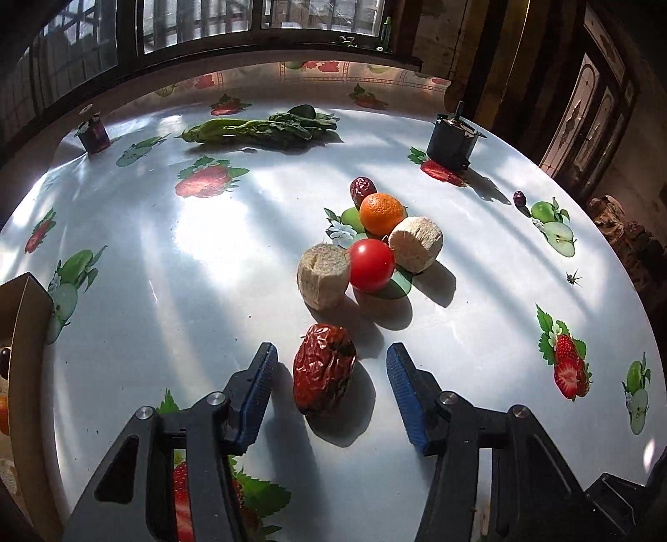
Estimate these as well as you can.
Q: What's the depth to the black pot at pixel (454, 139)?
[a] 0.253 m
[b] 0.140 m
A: [a] 0.253 m
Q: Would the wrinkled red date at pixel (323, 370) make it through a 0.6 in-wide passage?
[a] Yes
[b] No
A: [b] No
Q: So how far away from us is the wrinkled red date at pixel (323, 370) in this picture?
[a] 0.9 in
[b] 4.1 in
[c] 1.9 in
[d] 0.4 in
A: [b] 4.1 in
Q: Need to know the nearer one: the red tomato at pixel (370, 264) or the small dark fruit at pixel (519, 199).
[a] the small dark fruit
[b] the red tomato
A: [b] the red tomato
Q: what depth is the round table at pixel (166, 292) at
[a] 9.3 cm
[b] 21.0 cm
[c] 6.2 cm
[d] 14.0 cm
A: [d] 14.0 cm
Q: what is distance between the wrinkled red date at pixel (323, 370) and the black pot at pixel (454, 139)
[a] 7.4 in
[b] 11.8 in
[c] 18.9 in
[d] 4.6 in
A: [b] 11.8 in
